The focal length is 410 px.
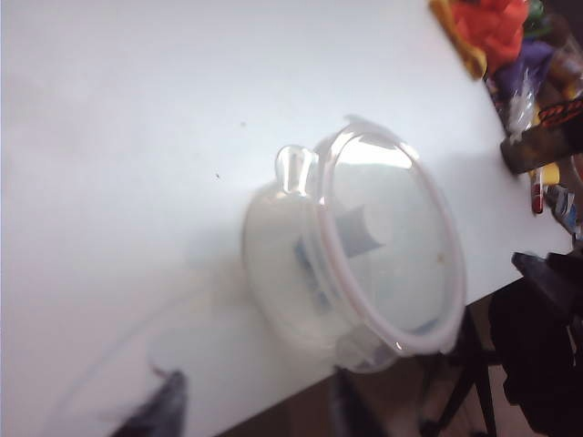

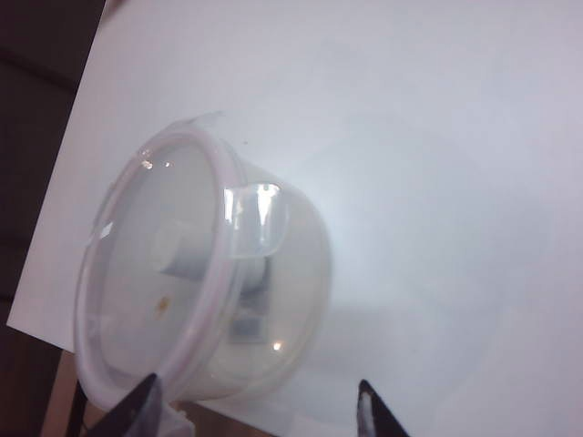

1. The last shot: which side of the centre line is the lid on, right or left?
left
